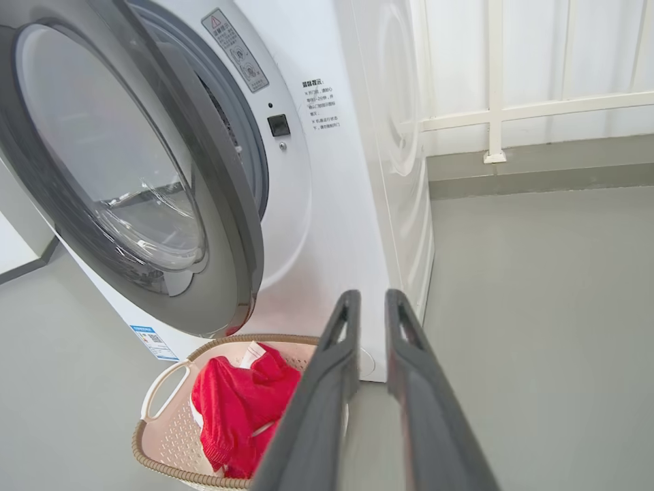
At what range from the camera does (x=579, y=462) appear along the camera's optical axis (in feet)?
1.311

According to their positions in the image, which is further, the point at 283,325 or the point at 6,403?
the point at 6,403

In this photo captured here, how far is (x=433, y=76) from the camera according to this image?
1235 mm

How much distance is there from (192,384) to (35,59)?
20.33 inches

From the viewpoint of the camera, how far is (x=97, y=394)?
2.731ft

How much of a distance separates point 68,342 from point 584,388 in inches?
53.91

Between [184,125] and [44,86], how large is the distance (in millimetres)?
344

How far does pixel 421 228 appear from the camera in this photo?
0.713 meters

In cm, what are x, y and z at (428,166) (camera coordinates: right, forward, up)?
(41.8, 136.0, 32.4)

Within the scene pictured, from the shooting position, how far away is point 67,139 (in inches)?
19.74

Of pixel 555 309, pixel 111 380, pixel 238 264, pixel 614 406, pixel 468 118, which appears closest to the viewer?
pixel 238 264

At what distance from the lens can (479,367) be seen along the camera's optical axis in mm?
584

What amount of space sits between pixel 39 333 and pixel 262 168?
1.249m

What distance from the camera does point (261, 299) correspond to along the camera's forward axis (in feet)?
1.848

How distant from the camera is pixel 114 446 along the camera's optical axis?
2.214ft

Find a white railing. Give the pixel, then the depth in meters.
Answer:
(492, 101), 1.147 meters

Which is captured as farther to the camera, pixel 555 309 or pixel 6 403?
pixel 6 403

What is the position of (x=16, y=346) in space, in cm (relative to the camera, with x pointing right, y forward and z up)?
(-104.1, 116.6, -34.0)
